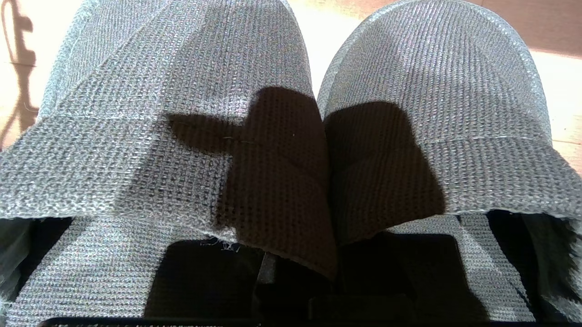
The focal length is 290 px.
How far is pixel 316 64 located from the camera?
427 millimetres

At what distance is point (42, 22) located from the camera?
0.411 meters

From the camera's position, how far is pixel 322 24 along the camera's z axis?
1.349 feet

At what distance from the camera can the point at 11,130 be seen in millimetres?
452

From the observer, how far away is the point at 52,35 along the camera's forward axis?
41.6cm

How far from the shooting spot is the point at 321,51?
0.422 meters

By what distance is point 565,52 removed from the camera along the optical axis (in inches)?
16.47

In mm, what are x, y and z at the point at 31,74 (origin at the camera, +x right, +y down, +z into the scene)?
(-389, -133, 431)

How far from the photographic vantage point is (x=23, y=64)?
42.7 cm

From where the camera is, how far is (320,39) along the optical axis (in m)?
0.417
